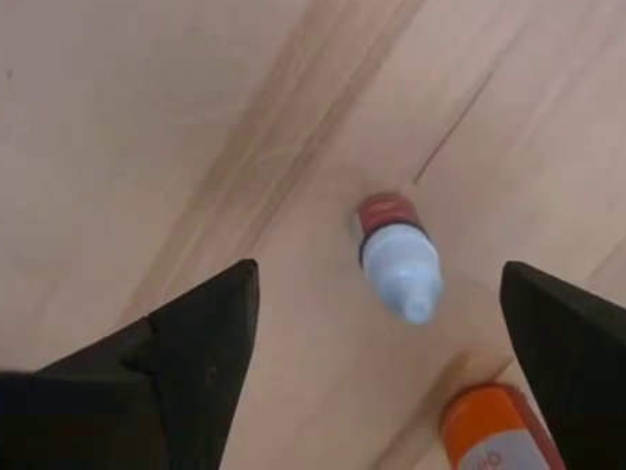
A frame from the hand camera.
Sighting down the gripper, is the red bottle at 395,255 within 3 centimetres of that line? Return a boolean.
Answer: True
